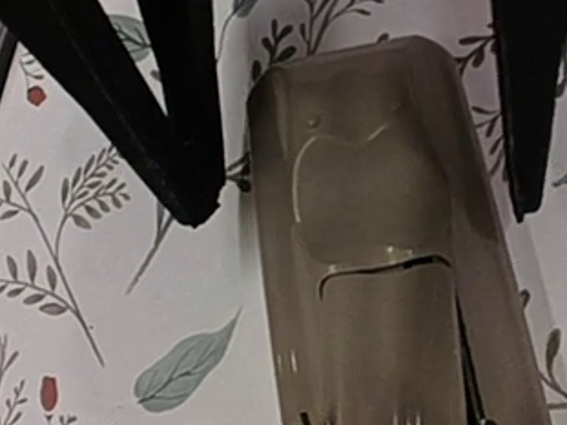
Input: Who's closer to the camera, point (13, 143) or point (141, 104)?
Output: point (141, 104)
Input: The point @ (374, 300) or point (194, 367): which one is farther away from the camera?
Output: point (194, 367)
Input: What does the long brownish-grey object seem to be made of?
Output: It seems to be made of shiny plastic.
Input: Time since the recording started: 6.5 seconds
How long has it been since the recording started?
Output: It has been 6.5 seconds since the recording started.
Input: The point @ (374, 300) from point (141, 104), distance (cm)?
Output: 5.5
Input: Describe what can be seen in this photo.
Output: A glossy, brownish-grey object with rounded corners and a rectangular panel outlined by a dark gap lies on a pale surface printed with leaves and sprigs. Black, pointed gripper fingers reach in from the top on either side of it.
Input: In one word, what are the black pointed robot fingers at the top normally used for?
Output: Grasping
